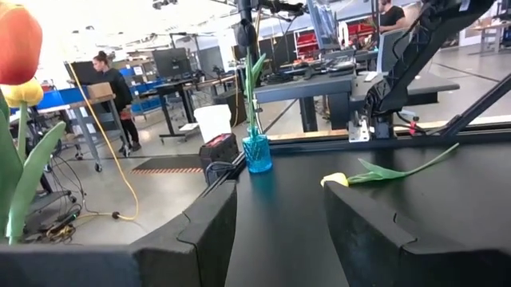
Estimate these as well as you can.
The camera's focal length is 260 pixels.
Prompt: With depth held fixed, what translation aligns the gripper with the thin light-green stem located at (24, 112)? Tell me briefly.
Response: Shift it 215 millimeters left and 7 millimeters up.

Prompt: How big is the gap between the gripper tips and the yellow tulip located at (27, 92)? Tell me briefly.
Response: 250 millimeters, roughly.

Prompt: How much more must the gripper move forward for its fingers to be level with the thin light-green stem located at (24, 112)? Tell me briefly.
Response: 124 millimeters along the approach axis.

